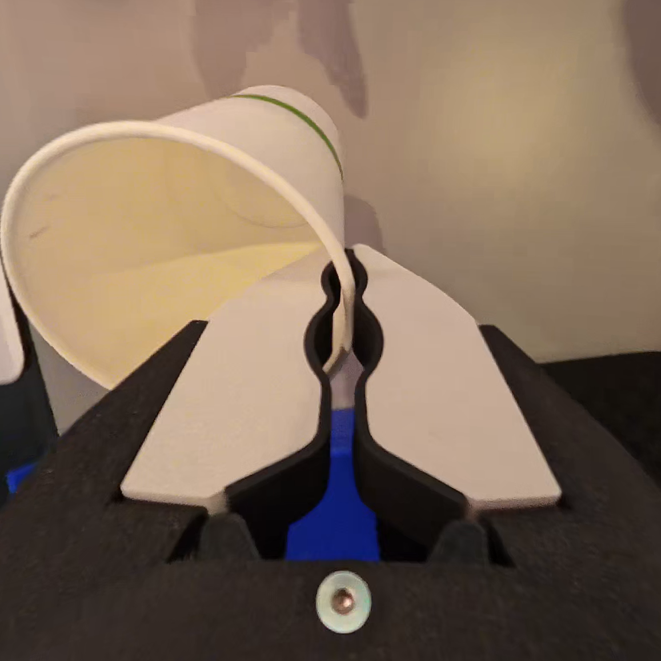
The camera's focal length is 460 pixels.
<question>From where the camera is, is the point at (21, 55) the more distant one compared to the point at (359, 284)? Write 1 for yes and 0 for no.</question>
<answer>1</answer>
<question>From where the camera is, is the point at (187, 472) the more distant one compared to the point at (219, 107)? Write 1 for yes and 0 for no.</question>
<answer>0</answer>
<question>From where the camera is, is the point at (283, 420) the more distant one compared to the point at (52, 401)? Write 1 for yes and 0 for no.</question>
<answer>0</answer>
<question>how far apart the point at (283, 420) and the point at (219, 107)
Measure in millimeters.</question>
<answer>95 mm</answer>
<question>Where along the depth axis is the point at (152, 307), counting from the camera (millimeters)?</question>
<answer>151 mm</answer>
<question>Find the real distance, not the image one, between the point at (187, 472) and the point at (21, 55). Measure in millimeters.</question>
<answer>488 mm</answer>
